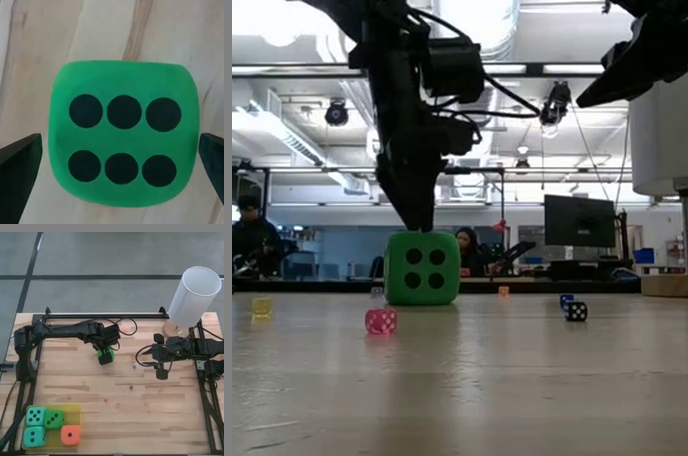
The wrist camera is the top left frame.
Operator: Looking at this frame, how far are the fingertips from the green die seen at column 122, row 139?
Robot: about 0.1 centimeters
